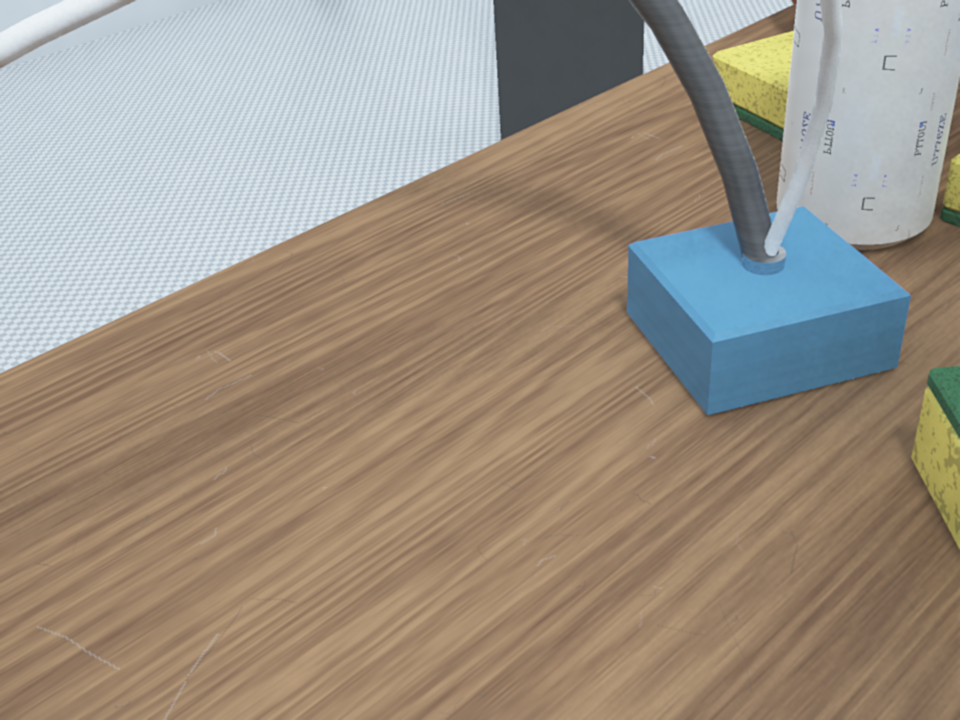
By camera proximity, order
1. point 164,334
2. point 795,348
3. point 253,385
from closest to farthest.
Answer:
point 795,348, point 253,385, point 164,334

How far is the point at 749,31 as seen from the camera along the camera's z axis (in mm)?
690

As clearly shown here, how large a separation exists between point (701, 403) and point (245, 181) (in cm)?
233.2

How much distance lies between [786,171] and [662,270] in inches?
4.20

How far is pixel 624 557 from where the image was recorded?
339mm

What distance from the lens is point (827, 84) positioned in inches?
13.57

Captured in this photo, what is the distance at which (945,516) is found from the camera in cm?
34.0

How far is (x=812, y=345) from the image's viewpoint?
385mm

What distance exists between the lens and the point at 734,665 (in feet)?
0.999

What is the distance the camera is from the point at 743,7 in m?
3.348

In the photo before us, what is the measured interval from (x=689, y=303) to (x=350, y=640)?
16.1 cm

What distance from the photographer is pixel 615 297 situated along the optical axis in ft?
1.497

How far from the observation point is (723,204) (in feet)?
1.686

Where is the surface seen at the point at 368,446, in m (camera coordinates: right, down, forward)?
(-0.038, 0.030, 0.389)

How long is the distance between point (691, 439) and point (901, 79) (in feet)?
0.537

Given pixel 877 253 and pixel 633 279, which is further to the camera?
pixel 877 253

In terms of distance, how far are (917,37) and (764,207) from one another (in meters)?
0.090

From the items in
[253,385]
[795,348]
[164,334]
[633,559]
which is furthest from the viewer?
[164,334]

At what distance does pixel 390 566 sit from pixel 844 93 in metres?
0.251

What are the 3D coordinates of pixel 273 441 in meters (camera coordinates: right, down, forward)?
(-0.072, 0.028, 0.394)

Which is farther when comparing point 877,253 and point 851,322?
point 877,253

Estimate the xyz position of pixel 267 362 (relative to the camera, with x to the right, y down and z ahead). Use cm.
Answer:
(-8.1, 0.1, 43.4)

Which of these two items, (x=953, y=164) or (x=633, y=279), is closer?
(x=633, y=279)
